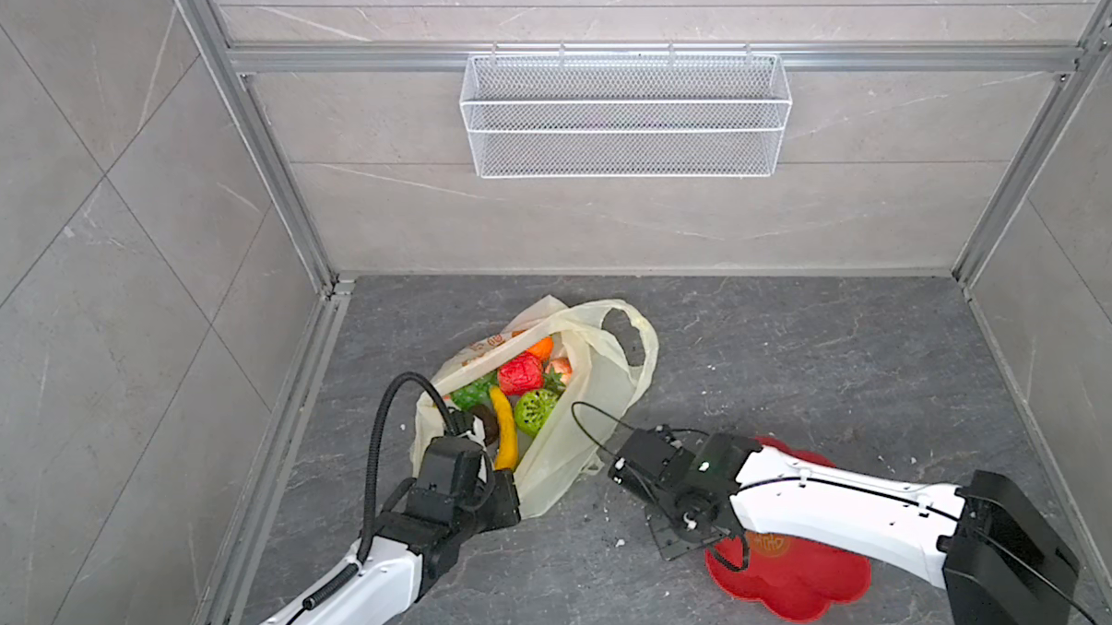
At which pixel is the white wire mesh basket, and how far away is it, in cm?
(569, 131), 94.5 cm
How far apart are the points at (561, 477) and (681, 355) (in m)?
0.312
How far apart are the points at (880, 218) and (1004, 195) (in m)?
0.194
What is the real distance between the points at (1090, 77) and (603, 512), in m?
0.915
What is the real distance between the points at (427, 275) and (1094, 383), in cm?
109.1
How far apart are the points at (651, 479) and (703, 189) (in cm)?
60.2
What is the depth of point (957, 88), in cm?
99.0
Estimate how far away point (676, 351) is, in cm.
112.3
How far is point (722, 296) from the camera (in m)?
1.201
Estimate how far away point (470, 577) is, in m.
0.883
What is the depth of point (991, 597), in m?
0.444
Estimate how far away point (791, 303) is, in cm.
119.1
